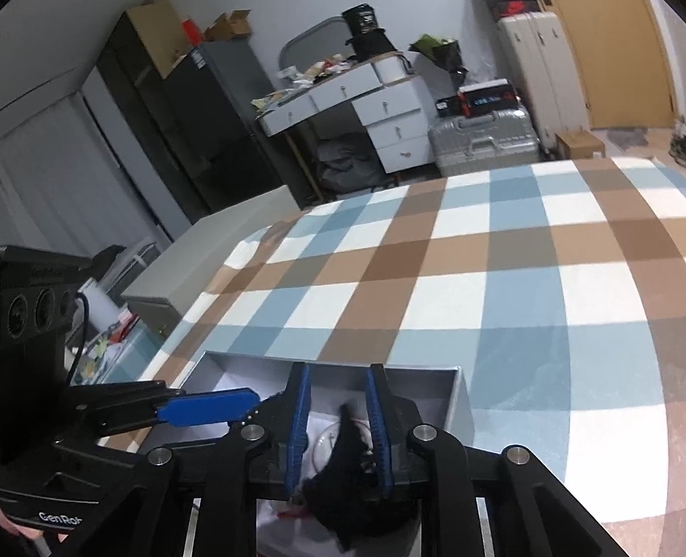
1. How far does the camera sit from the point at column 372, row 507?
0.113 m
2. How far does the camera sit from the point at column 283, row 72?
1.510 m
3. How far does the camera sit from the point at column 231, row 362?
0.196 m
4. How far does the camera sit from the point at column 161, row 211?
2.694 m
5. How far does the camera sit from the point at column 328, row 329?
0.270 m
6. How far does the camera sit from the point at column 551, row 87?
0.932 m
